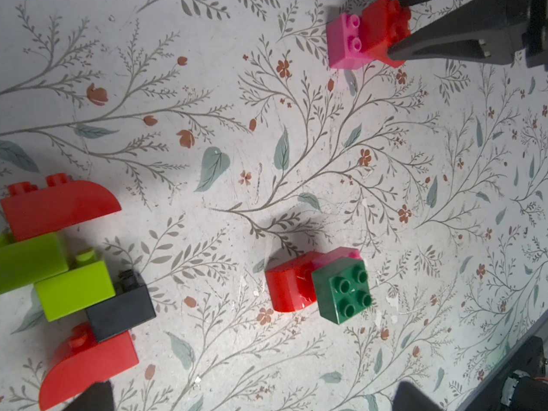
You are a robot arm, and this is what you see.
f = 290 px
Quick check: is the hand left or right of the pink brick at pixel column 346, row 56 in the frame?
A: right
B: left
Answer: B
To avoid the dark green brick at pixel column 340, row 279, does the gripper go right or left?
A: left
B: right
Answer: A
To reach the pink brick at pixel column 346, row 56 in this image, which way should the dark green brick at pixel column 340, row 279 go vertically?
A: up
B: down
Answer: A
